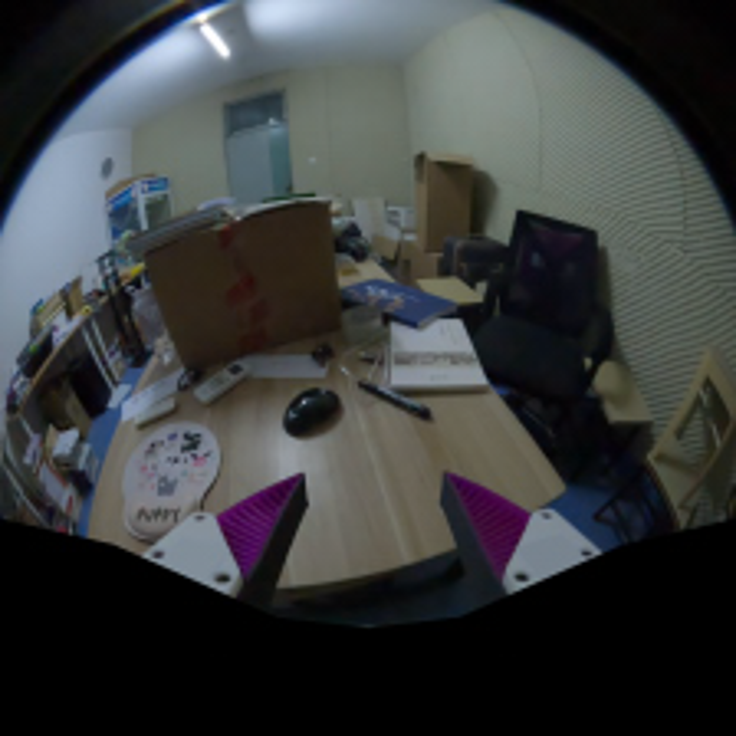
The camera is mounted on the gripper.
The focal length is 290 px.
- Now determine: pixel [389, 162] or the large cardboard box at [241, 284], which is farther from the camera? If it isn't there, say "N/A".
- pixel [389, 162]
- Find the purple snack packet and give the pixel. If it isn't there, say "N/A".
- N/A
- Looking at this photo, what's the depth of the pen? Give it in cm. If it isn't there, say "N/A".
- 47.4 centimetres
